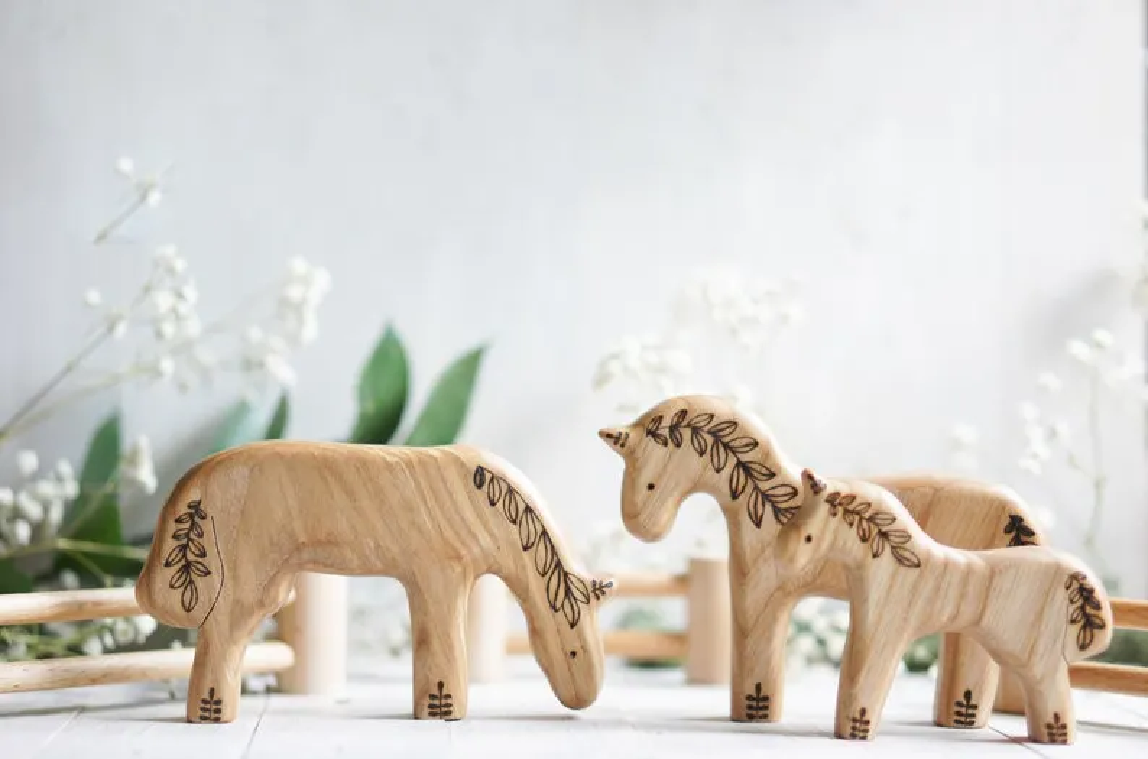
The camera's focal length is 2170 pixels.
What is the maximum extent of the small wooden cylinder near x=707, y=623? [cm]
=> 4.3 cm
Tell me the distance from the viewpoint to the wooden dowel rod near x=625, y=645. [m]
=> 0.756 m
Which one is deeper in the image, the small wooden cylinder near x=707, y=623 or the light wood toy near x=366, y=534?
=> the small wooden cylinder
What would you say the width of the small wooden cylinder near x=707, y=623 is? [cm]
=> 1.4 cm
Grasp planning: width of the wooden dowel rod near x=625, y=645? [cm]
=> 0.9 cm
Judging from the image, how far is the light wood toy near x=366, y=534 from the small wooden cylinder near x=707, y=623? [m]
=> 0.170 m
